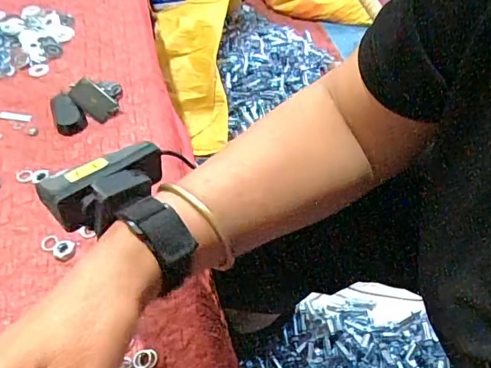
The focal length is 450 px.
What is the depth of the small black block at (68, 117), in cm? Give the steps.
Opposite edges: (57, 94), (77, 133)
Real span: about 4.6 cm
Span in pixels = sqrt((77 - 57)^2 + (133 - 94)^2) = 44 px
Distance = focal length * real span / span in pixels = 450 * 4.6 / 44 = 47.0 cm
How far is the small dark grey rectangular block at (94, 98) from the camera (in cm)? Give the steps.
Opposite edges: (73, 84), (112, 117)
Real span: about 5.4 cm
Span in pixels = sqrt((112 - 73)^2 + (117 - 84)^2) = 51 px
Distance = focal length * real span / span in pixels = 450 * 5.4 / 51 = 47.6 cm
